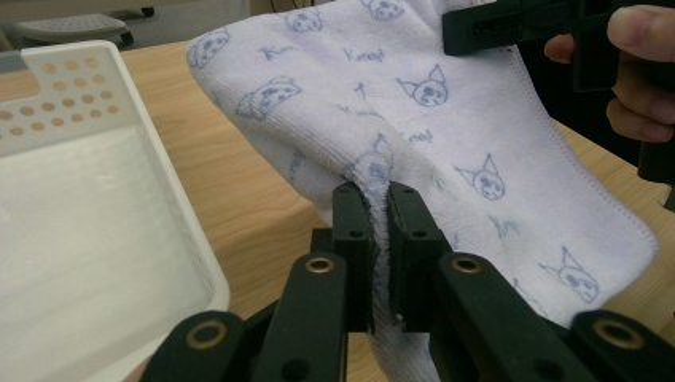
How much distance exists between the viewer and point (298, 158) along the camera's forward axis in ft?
0.434

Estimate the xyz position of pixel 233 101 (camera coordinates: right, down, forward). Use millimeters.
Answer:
(-42, -36, 137)

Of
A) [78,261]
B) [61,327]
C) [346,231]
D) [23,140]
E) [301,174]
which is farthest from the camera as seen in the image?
[23,140]

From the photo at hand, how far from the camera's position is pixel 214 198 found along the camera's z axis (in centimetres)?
29.2

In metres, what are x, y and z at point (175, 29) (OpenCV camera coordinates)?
(-0.836, -0.836, 1.771)

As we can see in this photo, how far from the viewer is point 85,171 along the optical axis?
11.75 inches

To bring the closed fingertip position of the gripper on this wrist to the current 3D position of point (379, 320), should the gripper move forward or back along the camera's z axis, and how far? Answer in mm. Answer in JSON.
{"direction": "back", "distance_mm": 20}

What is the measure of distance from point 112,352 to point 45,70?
23.6 centimetres

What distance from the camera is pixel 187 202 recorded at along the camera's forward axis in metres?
0.181

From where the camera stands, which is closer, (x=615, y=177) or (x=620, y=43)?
(x=620, y=43)

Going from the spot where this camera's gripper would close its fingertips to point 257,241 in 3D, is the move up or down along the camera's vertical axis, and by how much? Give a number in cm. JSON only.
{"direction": "down", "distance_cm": 3.1}

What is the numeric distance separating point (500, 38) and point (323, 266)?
0.174 metres

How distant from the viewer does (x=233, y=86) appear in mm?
139

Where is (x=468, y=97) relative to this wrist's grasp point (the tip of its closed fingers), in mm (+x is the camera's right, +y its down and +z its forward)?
(64, -60, 81)

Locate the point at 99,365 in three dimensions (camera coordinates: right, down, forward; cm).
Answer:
(-13.8, 10.1, 19.8)

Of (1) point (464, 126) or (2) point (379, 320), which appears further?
(1) point (464, 126)

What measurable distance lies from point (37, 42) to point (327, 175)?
2.015m

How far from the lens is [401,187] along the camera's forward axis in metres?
0.109

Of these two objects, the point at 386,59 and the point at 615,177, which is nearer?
the point at 386,59

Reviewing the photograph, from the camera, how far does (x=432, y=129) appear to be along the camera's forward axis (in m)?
0.181

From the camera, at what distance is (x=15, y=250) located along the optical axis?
243 millimetres

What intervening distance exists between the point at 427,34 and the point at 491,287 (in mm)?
181

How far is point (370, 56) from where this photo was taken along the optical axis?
0.193 m

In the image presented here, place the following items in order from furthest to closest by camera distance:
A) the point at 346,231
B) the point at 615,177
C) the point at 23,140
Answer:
the point at 615,177
the point at 23,140
the point at 346,231

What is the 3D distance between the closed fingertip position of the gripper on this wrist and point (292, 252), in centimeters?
15.8

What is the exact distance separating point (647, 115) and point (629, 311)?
15.3 centimetres

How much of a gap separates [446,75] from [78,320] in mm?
268
